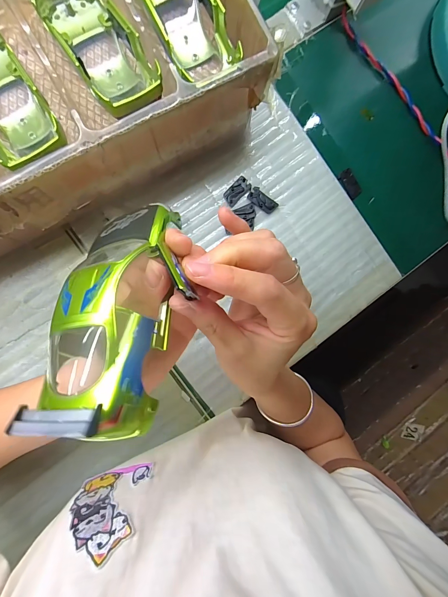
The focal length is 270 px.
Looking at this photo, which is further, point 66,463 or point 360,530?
point 66,463

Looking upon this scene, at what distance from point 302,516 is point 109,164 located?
29.8cm

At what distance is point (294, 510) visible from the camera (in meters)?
0.184

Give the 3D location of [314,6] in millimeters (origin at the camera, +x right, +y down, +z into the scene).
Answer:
(106, -341, 318)

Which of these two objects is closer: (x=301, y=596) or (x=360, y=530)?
(x=301, y=596)

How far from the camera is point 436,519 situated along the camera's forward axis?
362mm

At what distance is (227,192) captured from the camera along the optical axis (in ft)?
1.000

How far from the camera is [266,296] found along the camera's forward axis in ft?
0.414

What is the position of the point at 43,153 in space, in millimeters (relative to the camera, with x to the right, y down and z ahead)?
(-130, -104, 196)

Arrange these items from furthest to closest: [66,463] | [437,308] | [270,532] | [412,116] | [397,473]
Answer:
1. [437,308]
2. [397,473]
3. [412,116]
4. [66,463]
5. [270,532]

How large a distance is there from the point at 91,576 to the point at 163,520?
0.048m

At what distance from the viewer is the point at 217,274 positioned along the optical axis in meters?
0.119

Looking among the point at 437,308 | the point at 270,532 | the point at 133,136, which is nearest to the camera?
the point at 270,532

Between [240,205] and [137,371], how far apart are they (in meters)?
0.242

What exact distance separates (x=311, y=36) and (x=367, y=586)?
1.646 feet

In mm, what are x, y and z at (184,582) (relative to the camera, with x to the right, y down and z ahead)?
(-23, 160, 154)

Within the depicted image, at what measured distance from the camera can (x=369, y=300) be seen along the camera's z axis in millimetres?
326

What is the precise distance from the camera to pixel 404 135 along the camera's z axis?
34.3 cm

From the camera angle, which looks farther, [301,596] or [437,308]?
[437,308]

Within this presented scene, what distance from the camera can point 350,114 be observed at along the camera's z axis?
0.354m

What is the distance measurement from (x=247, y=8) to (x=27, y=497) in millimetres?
497

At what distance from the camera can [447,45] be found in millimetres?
325

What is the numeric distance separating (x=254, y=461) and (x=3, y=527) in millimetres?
273
